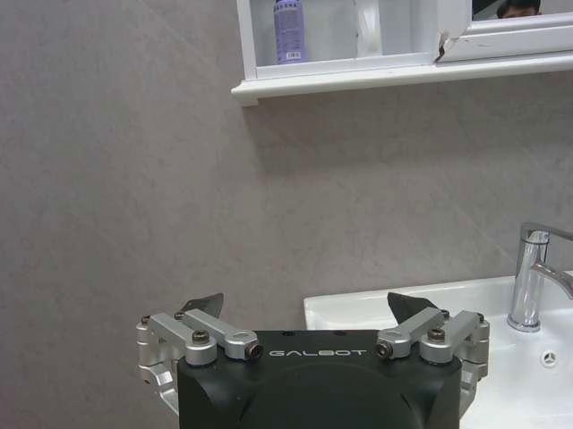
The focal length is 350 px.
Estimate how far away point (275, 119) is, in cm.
61.8
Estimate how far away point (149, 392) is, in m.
0.73
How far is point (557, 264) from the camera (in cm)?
69.4
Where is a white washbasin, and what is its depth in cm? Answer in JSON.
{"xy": [525, 392], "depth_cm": 58.6}
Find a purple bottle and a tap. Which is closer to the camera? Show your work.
Purple bottle: pixel (289, 18), depth ≈ 51.3 cm
Tap: pixel (532, 273), depth ≈ 59.9 cm
Depths: 51.3 < 59.9
Closer to the camera: purple bottle
